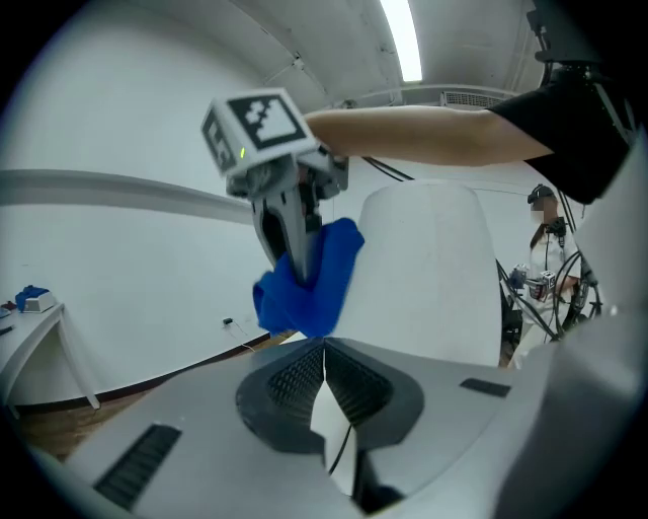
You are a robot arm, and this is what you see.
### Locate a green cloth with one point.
I can't tell, because I don't see any green cloth.

